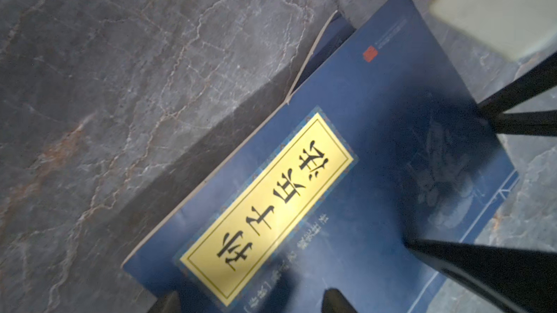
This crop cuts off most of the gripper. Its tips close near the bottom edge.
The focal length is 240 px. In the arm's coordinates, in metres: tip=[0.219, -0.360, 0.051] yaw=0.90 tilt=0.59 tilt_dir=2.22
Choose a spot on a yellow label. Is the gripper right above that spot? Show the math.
Yellow label: at (246, 234)
Spot straight below the gripper: (240, 293)
Offset right in the image ≈ 0.003 m
Offset up in the image ≈ 0.024 m
Image right, in the arm's axes = (cos(yaw), sin(yaw)) = (cos(0.90), sin(0.90)) = (0.622, 0.783)
Image up, in the arm's axes = (-sin(yaw), cos(yaw)) = (-0.783, 0.622)
Move = offset right · image right + offset up · image up = 0.003 · (0.622, 0.783) + 0.024 · (-0.783, 0.622) = (-0.017, 0.017) m
Goal = tip + move = (0.219, -0.360) + (-0.017, 0.017) = (0.202, -0.343) m
Length of the move = √((-0.017)² + 0.017²) = 0.024 m
Lined up (within 0.02 m)? 0.024 ≥ 0.02, so no
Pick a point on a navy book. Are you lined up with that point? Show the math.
Navy book: at (373, 162)
Spot straight below the gripper: (240, 293)
Offset right in the image ≈ 0.070 m
Offset up in the image ≈ 0.057 m
Image right, in the arm's axes = (cos(yaw), sin(yaw)) = (cos(0.90), sin(0.90)) = (0.622, 0.783)
Image up, in the arm's axes = (-sin(yaw), cos(yaw)) = (-0.783, 0.622)
Move = offset right · image right + offset up · image up = 0.070 · (0.622, 0.783) + 0.057 · (-0.783, 0.622) = (-0.001, 0.090) m
Goal = tip + move = (0.219, -0.360) + (-0.001, 0.090) = (0.218, -0.270) m
Length of the move = √((-0.001)² + 0.090²) = 0.090 m
Lined up (within 0.02 m)? 0.090 ≥ 0.02, so no
